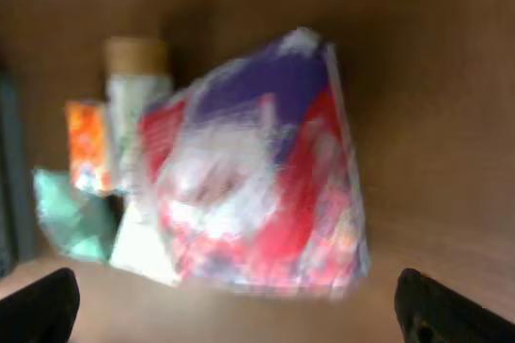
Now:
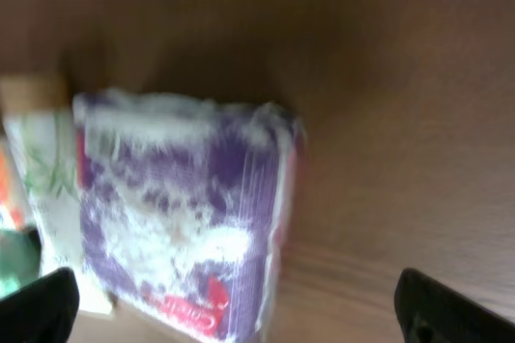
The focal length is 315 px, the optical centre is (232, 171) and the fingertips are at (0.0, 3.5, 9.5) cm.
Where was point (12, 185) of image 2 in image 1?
[106, 149]
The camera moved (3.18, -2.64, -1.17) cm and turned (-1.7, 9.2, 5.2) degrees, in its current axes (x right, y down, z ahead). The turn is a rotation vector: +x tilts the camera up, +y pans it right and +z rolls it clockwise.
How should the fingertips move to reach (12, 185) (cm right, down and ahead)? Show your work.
Same point in image 1: (106, 149)
Lens distortion: small
Corrected for the turn = (106, 149) rotated by (1.7, -9.2, -5.2) degrees = (40, 152)
Parallax in y = 152 − 185 = -33 px
Pixels from centre = 152 − 171 = -19 px
Depth = (focal length × move down − pixels from centre × move ahead) / parallax = (315 × (-2.64) − (-19) × (-1.17)) / (-33) = (-831.6 − 22.23) / (-33) = -853.83 / (-33) = 25.9 cm
Right of the camera ≈ -18.3 cm
Down from the camera ≈ 1.1 cm
Offset = (right, down, depth) − fingertips = (-18.3, 1.1, 25.9) − (0.0, 3.5, 9.5) = (-18.3, -2.4, 16.4) cm
Between the fingers? no
